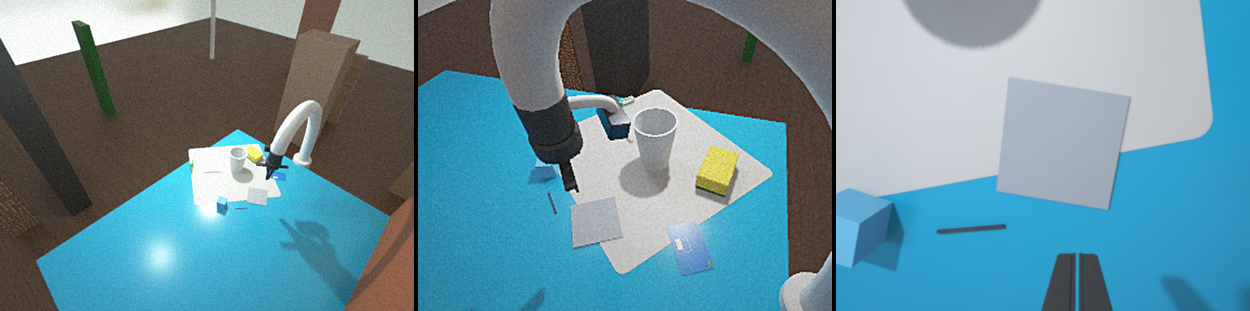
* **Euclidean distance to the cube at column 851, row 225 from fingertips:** 189 mm.
